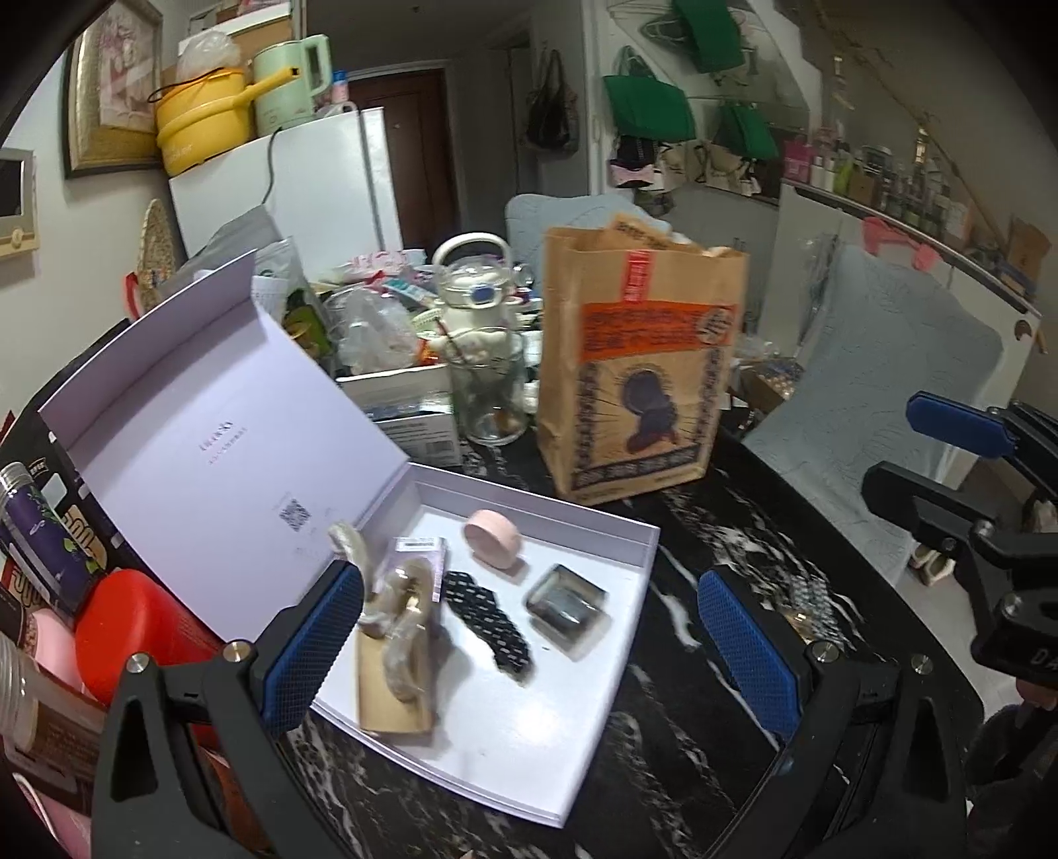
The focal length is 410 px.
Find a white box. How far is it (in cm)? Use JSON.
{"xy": [645, 539], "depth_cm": 29.7}
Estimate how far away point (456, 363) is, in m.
0.409
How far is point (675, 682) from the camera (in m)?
0.247
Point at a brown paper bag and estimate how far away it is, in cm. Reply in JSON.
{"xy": [638, 369], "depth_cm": 29.5}
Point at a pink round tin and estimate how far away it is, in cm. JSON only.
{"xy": [494, 539], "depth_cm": 30.2}
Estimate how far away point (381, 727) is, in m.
0.200
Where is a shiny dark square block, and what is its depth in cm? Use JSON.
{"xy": [566, 602], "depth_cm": 27.1}
